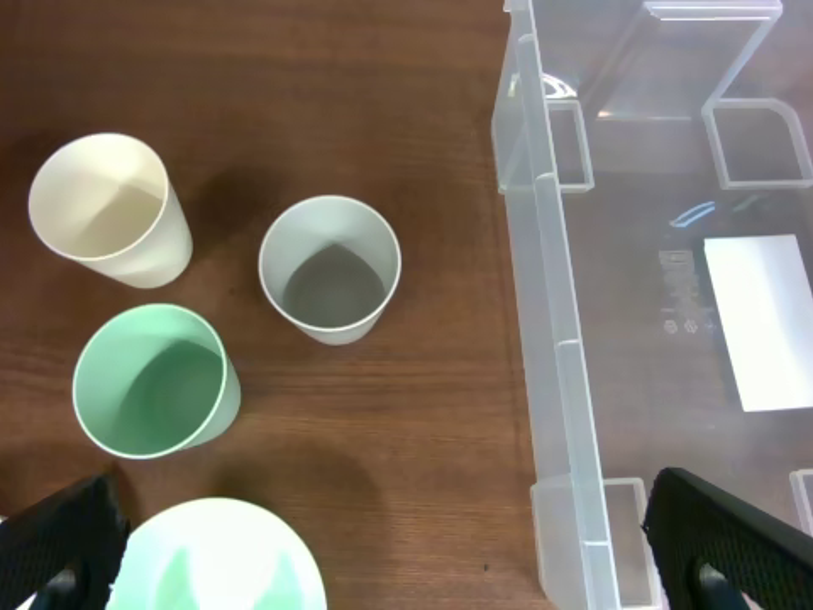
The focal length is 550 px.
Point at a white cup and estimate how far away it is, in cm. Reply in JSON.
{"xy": [105, 212], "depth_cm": 35.3}
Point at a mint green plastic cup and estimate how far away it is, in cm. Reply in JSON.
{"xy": [154, 373], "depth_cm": 34.2}
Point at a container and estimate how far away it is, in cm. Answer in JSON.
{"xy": [707, 121], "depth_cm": 43.1}
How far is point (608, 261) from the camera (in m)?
0.39
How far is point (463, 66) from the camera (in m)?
0.44
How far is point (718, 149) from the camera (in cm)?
42.4
